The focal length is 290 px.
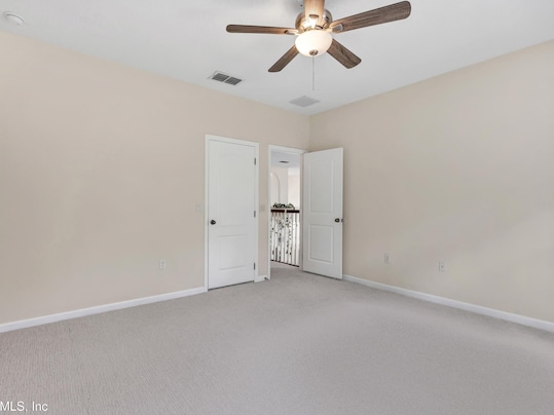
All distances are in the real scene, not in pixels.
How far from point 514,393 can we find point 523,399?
0.17 feet

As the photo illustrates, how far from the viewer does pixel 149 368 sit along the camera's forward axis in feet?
6.91

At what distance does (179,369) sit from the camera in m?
2.10

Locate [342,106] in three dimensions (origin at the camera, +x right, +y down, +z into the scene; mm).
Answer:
(1036, -1612, 4745)

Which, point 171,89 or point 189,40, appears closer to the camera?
point 189,40

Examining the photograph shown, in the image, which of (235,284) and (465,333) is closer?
(465,333)

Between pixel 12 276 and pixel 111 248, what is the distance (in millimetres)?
856

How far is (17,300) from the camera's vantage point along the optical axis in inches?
104

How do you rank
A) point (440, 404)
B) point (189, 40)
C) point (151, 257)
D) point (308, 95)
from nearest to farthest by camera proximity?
point (440, 404) < point (189, 40) < point (151, 257) < point (308, 95)

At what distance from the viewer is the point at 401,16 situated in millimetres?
1955

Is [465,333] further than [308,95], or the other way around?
[308,95]

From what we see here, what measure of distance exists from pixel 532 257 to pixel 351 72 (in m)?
2.71

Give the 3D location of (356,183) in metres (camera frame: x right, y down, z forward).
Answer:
(1.20, -0.37, 4.58)

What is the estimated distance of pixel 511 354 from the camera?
8.02 feet

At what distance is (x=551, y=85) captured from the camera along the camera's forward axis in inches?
116

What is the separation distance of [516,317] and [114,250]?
4295 millimetres

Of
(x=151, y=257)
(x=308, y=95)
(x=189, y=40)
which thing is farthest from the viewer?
(x=308, y=95)

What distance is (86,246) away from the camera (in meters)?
3.01

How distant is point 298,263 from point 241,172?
7.27ft

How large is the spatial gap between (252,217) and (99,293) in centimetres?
221

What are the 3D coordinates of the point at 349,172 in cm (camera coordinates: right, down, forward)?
(113, -55, 467)

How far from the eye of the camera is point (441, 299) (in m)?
3.63

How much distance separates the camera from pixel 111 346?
94.3 inches
